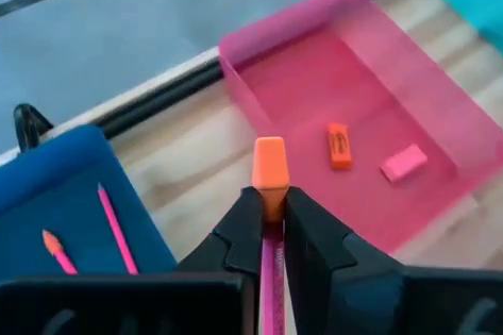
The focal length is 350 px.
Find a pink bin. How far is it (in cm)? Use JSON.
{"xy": [323, 65], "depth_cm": 42.3}
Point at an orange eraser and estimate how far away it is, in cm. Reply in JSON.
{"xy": [338, 137], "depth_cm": 37.5}
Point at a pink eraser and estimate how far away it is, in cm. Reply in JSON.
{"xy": [408, 158], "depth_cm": 37.0}
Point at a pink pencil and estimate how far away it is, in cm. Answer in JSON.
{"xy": [104, 198], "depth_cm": 34.1}
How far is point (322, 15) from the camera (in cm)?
42.0
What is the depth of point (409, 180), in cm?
36.8
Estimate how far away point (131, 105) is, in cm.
37.3
